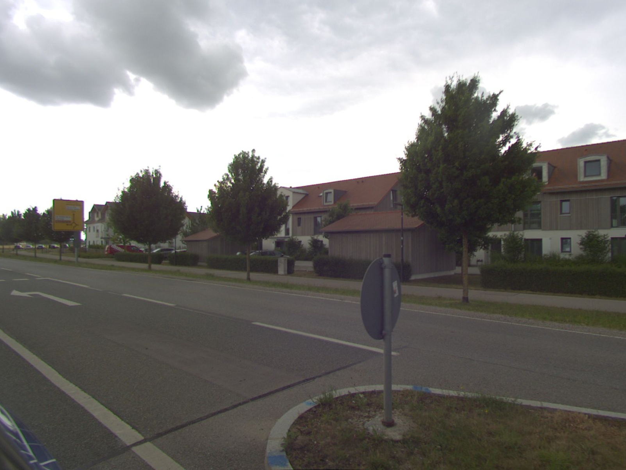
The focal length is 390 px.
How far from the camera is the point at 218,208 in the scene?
19.6 metres

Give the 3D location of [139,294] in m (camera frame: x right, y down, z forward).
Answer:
(-4.92, 1.64, 11.24)

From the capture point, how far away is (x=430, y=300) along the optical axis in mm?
12110

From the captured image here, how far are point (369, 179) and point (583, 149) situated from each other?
2188cm

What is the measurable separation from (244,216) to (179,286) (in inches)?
239

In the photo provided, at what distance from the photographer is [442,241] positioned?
22.4 m

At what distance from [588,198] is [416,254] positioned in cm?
1613

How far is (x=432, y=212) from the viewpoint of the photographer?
39.8 feet

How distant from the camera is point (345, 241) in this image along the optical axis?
24814mm

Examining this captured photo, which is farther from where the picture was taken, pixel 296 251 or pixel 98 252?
pixel 98 252

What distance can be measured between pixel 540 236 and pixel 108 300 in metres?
31.0

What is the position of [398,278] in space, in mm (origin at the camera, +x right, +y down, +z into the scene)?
(4668, 2308, 21157)

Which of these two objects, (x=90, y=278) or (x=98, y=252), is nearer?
(x=90, y=278)

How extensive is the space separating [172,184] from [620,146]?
114 feet

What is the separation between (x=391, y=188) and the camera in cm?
4451

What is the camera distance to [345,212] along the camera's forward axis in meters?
29.0

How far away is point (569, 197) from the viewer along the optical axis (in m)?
29.2

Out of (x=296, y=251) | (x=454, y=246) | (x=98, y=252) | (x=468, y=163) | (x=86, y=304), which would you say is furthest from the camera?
(x=98, y=252)

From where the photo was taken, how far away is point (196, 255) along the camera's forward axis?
36182 millimetres

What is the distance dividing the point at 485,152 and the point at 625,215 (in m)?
23.3

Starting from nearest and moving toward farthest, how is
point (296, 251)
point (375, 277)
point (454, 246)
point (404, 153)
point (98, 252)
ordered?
point (404, 153), point (454, 246), point (375, 277), point (296, 251), point (98, 252)

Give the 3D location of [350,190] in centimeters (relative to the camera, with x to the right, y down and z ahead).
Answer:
(454, -517, 4647)

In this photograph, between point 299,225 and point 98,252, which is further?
point 98,252
